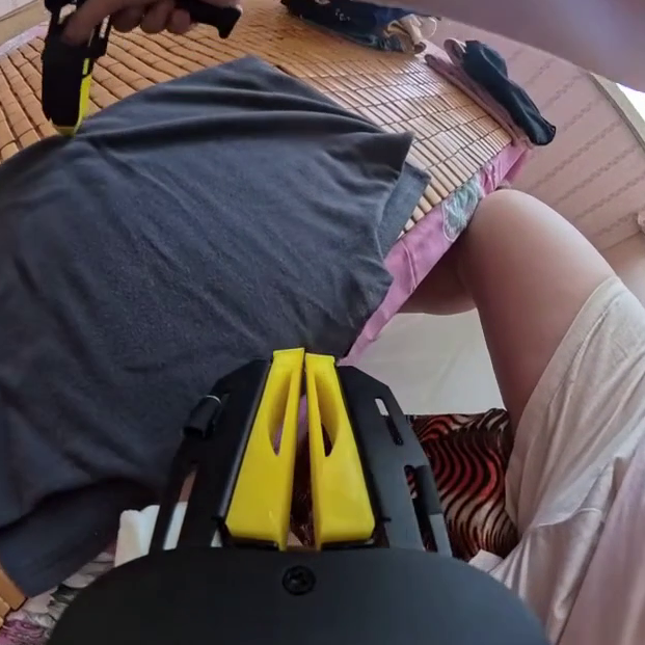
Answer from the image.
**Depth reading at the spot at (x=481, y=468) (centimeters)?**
approx. 25.2 cm

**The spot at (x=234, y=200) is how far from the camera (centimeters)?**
approx. 22.1 cm

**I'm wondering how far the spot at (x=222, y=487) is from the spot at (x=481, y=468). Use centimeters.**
approx. 29.0 cm

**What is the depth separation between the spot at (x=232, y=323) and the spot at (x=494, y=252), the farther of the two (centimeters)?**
approx. 15.8 cm

